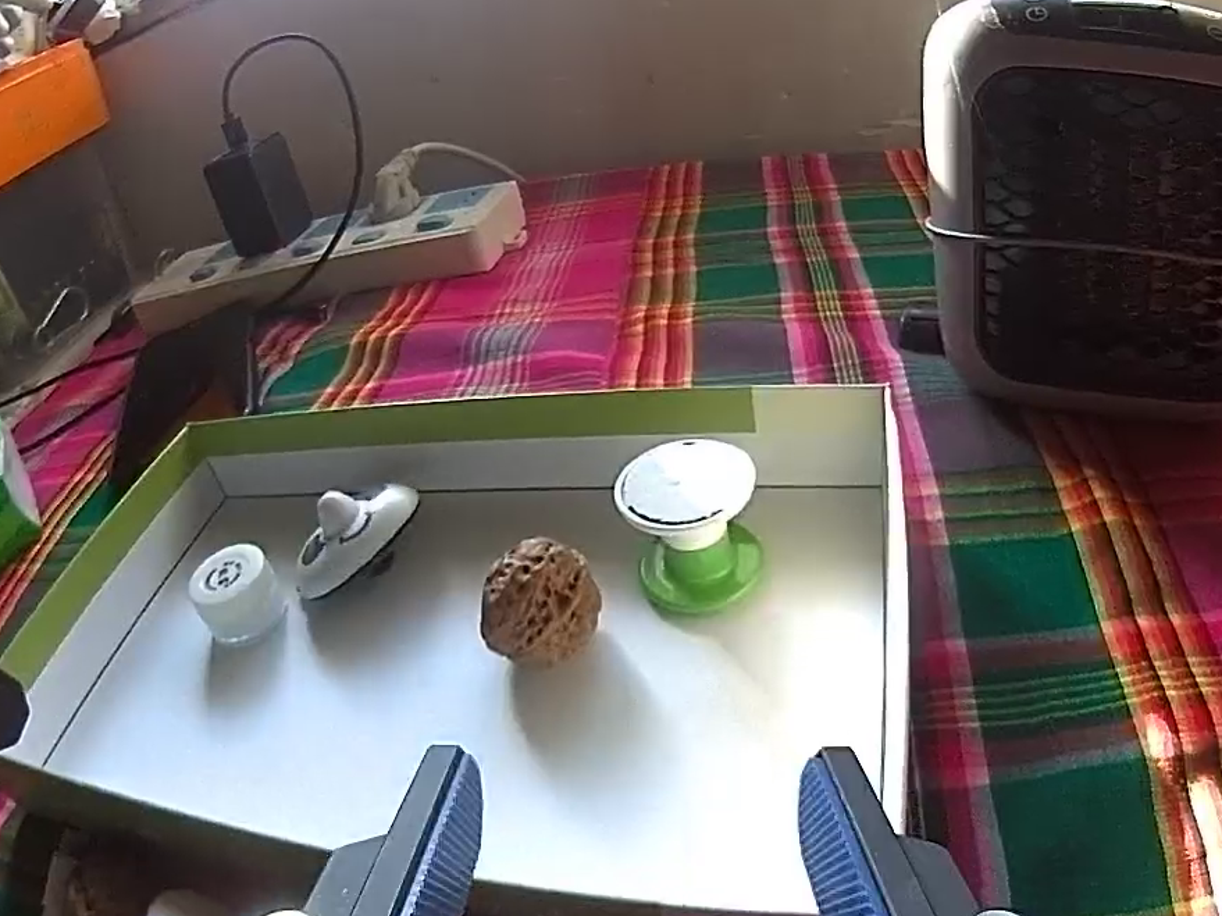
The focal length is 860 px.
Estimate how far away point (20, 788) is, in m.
0.186
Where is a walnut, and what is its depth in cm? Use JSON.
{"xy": [541, 595], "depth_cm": 20.0}
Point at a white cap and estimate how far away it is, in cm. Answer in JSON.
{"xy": [239, 595], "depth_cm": 23.0}
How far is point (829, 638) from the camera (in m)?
0.204
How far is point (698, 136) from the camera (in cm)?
51.7
